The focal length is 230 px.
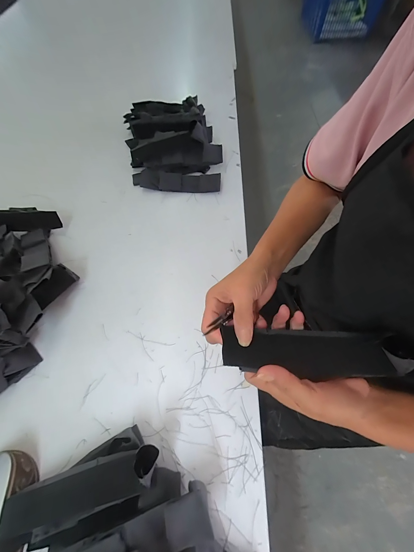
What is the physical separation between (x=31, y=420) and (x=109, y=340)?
15.8 cm

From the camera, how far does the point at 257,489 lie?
0.310 meters

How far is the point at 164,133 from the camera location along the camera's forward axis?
0.584m

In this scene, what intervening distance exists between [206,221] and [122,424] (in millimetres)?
414

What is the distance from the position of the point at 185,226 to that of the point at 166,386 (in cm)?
33.2

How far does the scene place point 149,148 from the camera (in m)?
0.576

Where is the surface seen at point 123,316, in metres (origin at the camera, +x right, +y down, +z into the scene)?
(-0.158, 0.076, 0.433)

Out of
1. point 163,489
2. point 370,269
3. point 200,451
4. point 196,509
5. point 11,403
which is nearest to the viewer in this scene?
point 370,269

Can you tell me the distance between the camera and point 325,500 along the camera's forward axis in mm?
892

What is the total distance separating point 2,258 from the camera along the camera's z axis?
454 millimetres

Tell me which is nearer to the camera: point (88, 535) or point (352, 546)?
point (88, 535)

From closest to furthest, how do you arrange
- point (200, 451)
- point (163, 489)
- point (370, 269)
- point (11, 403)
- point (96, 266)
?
point (370, 269) < point (163, 489) < point (200, 451) < point (11, 403) < point (96, 266)

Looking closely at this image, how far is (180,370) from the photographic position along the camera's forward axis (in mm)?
384

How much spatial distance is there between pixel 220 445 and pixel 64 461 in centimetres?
22.9

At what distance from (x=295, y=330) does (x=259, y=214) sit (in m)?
1.699

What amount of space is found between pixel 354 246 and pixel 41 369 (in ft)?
1.641

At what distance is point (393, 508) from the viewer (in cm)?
88.6

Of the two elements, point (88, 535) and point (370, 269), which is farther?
point (88, 535)

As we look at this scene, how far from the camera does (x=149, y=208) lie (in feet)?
1.806

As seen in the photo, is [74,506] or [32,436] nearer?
[74,506]

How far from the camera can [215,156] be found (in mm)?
559

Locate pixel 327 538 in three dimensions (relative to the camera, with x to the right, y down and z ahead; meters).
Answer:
(0.441, 0.965, 0.843)

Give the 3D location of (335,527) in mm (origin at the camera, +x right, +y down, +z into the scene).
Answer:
(478, 939, 859)
